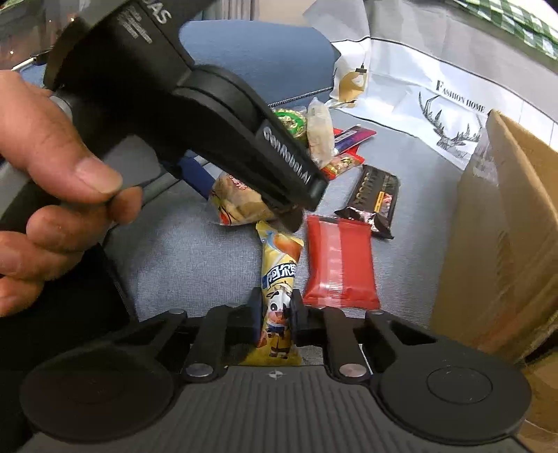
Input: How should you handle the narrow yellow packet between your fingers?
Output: Grip it gently, without crushing it.
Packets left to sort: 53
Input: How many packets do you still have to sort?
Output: 53 packets
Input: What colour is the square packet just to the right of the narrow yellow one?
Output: The square packet is red.
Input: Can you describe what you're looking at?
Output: A hand is holding a black gripper over a few small wrapped packets on a grey surface, with an open cardboard box on the right and a printed white cloth behind.
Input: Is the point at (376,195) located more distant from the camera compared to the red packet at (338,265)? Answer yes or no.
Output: yes
